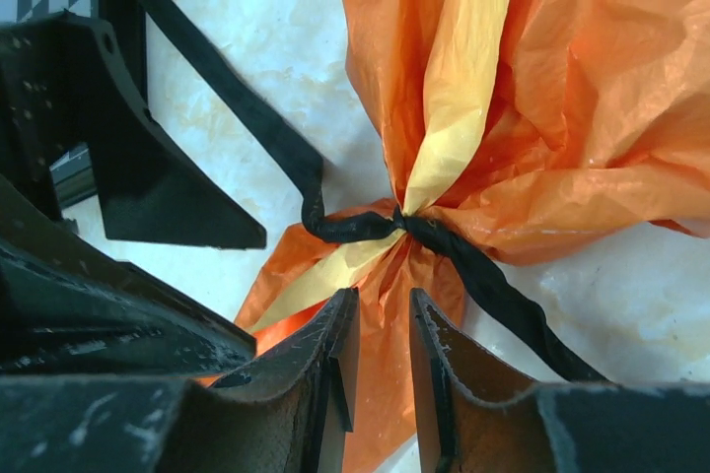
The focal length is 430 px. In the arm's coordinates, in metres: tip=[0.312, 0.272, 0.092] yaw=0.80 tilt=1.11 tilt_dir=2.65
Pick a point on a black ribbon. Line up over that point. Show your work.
Black ribbon: pixel (516, 310)
Going straight down, the gripper lands at: (456, 302)
Gap right in the image ≈ 0.036 m
Gap up in the image ≈ -0.004 m
Image right, in the arm's axes = (cos(yaw), sin(yaw)) = (cos(0.80), sin(0.80)) = (0.697, 0.717)
Image up, in the arm's axes = (-sin(yaw), cos(yaw)) = (-0.717, 0.697)
Move = gap right × image right + gap up × image up = 0.036 × (0.697, 0.717) + (-0.004) × (-0.717, 0.697) = (0.028, 0.023) m
New position = tip + move = (0.312, 0.272) + (0.028, 0.023) = (0.340, 0.295) m
Length of the move = √(0.028² + 0.023²) = 0.036 m
Lined up before moving (within 0.02 m)? 0.036 ≥ 0.02, so no
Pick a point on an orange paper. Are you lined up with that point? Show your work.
Orange paper: pixel (646, 128)
Going straight down, the gripper lands at: (456, 302)
Gap right in the image ≈ 0.083 m
Gap up in the image ≈ 0.042 m
Image right, in the arm's axes = (cos(yaw), sin(yaw)) = (cos(0.80), sin(0.80)) = (0.697, 0.717)
Image up, in the arm's axes = (-sin(yaw), cos(yaw)) = (-0.717, 0.697)
Move = gap right × image right + gap up × image up = 0.083 × (0.697, 0.717) + 0.042 × (-0.717, 0.697) = (0.028, 0.089) m
New position = tip + move = (0.312, 0.272) + (0.028, 0.089) = (0.340, 0.361) m
Length of the move = √(0.028² + 0.089²) = 0.093 m
Lined up (within 0.02 m)? 0.093 ≥ 0.02, so no
